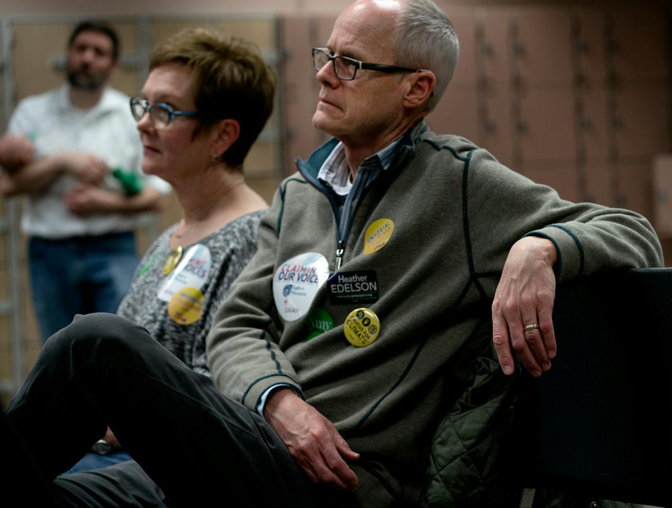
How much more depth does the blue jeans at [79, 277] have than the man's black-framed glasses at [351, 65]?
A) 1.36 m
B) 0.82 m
A)
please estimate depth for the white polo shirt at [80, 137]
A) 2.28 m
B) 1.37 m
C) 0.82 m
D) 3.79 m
D)
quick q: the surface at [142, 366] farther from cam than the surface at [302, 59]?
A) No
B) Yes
A)
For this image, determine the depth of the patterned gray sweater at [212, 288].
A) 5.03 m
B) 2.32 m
B)
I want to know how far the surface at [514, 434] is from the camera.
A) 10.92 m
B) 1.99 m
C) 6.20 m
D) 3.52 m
B)
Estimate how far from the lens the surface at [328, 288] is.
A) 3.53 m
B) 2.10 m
B)
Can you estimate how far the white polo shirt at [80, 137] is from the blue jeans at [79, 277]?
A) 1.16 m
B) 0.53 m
B)
